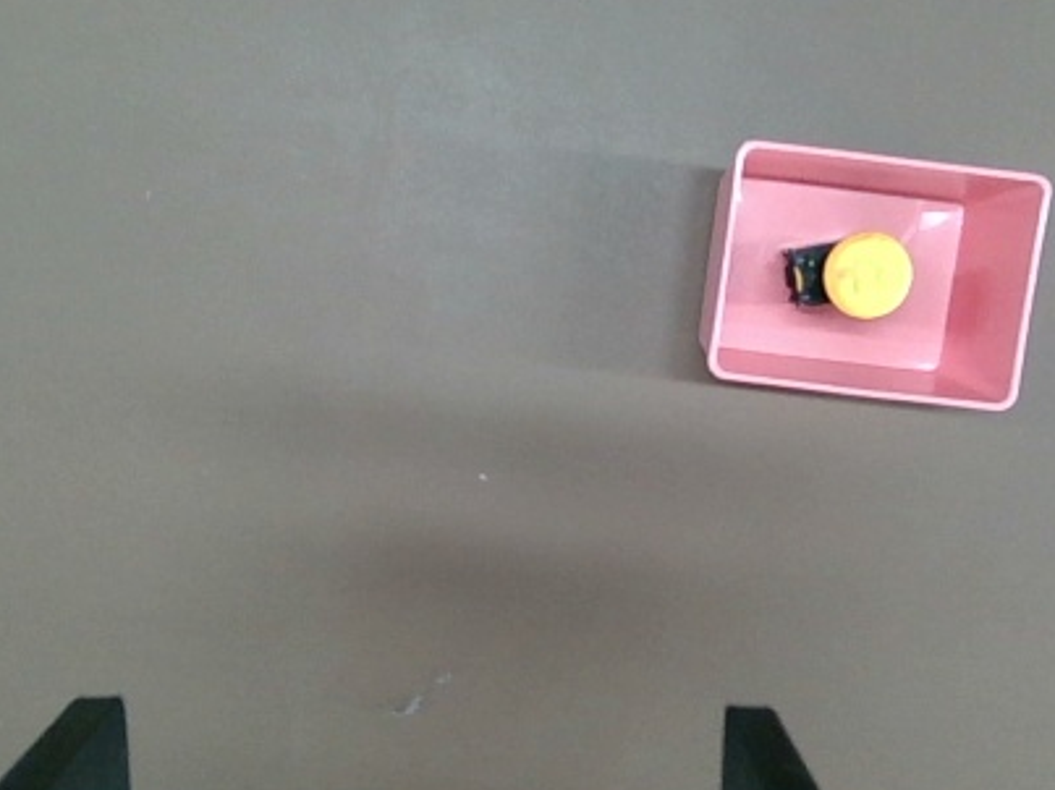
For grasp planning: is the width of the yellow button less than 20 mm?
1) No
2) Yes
1
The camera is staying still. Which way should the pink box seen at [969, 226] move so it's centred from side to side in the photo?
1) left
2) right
1
